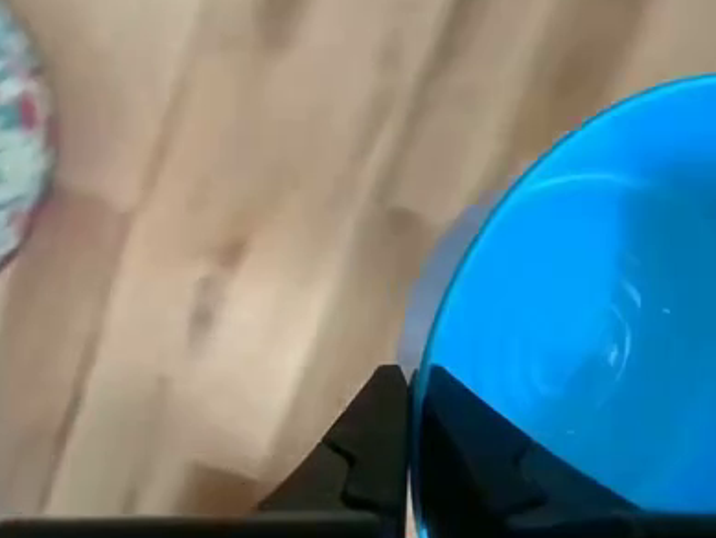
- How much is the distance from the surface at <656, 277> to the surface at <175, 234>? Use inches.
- 7.5 inches
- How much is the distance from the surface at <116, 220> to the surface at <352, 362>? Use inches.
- 4.8 inches
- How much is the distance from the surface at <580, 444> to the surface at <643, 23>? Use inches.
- 8.5 inches
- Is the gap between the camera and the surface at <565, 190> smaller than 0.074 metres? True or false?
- false
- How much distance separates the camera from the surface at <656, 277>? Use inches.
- 5.7 inches
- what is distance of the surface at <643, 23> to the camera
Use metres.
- 0.276 metres
